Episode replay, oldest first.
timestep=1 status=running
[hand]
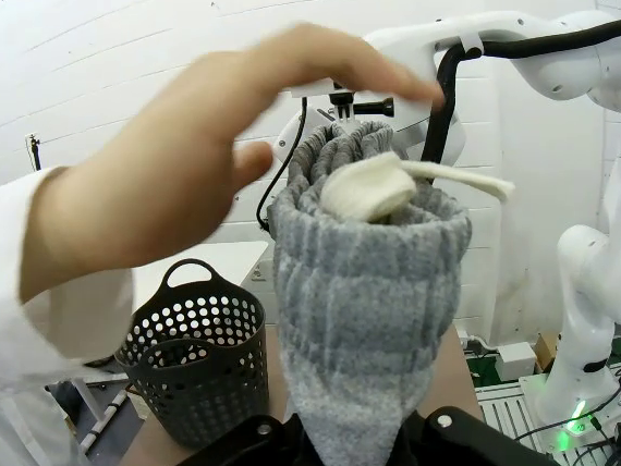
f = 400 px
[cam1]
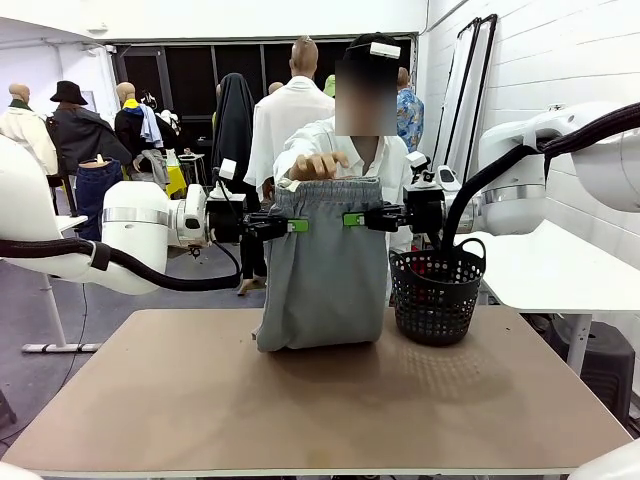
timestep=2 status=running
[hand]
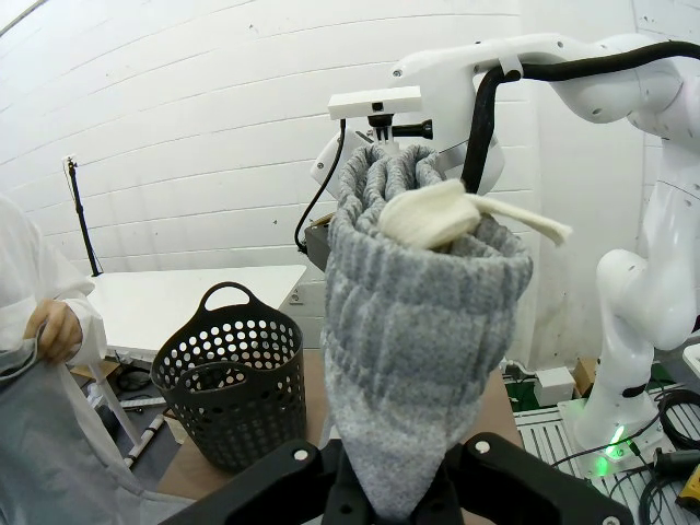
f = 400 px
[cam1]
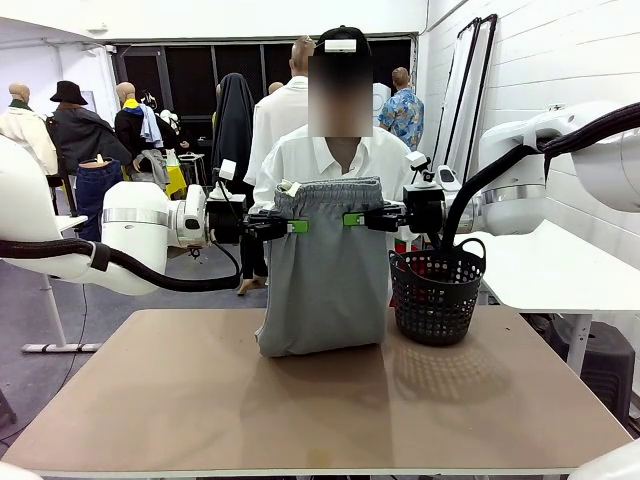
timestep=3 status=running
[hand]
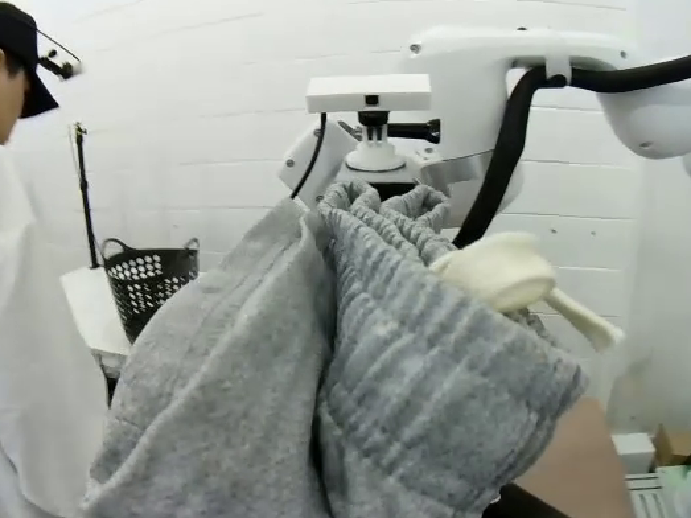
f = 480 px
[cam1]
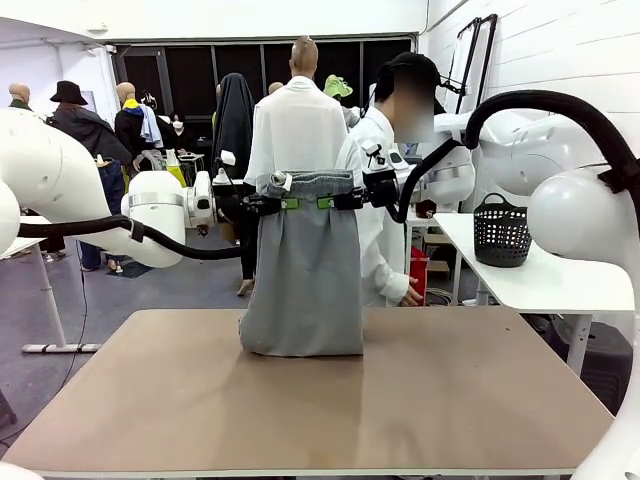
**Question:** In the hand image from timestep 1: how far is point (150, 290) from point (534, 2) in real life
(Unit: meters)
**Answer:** 1.94

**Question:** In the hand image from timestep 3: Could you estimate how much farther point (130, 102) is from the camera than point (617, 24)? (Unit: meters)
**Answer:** 0.40

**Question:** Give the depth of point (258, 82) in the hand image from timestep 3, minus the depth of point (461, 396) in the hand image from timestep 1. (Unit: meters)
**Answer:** 1.15

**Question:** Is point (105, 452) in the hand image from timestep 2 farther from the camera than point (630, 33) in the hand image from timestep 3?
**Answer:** nope

